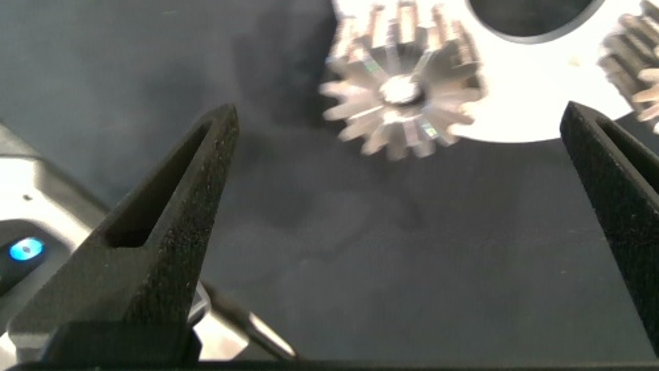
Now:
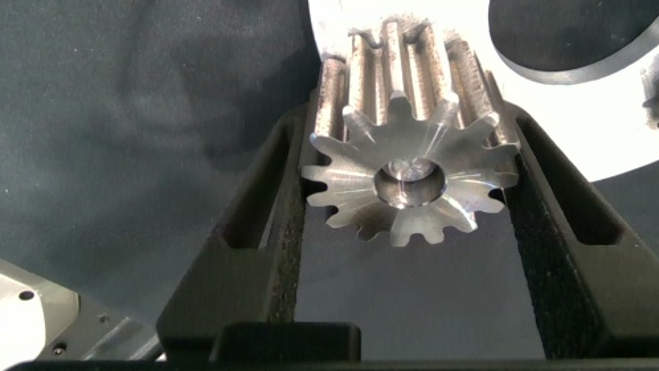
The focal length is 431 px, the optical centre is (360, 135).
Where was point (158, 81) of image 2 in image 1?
[228, 37]
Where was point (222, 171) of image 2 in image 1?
[268, 117]
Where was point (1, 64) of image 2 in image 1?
[124, 22]
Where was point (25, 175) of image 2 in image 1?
[123, 115]
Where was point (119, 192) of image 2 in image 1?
[188, 133]
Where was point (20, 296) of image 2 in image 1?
hidden
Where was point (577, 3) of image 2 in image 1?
out of view
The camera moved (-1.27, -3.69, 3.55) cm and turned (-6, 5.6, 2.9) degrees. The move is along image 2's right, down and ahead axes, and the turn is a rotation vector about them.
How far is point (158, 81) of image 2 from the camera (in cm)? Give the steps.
Same point in image 1: (228, 37)
Lens distortion: small
Corrected for the turn = (228, 37) rotated by (6, -5.6, -2.9) degrees = (169, -8)
Parallax in y = -8 - 81 = -89 px
Pixels from centre = -8 - 135 = -143 px
Depth = (focal length * move down - pixels from centre * move ahead) / parallax = (431 * (-3.69) - (-143) * 3.55) / (-89) = (-1590.39 - (-507.65)) / (-89) = -1082.74 / (-89) = 12.2 cm
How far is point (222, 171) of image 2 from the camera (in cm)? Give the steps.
Same point in image 1: (268, 117)
Lens distortion: small
Corrected for the turn = (268, 117) rotated by (6, -5.6, -2.9) degrees = (220, 76)
Parallax in y = 76 - 171 = -95 px
Pixels from centre = 76 - 135 = -59 px
Depth = (focal length * move down - pixels from centre * move ahead) / parallax = (431 * (-3.69) - (-59) * 3.55) / (-95) = (-1590.39 - (-209.45)) / (-95) = -1380.94 / (-95) = 14.5 cm
